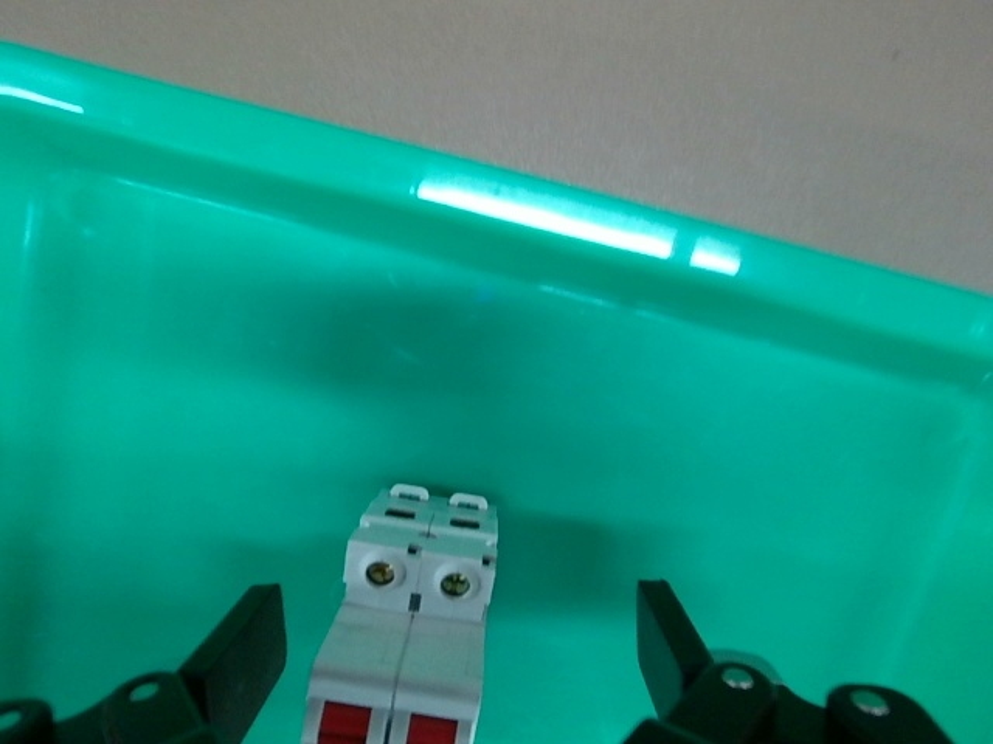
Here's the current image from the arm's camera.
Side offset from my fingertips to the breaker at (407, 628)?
Left: 1.1 cm.
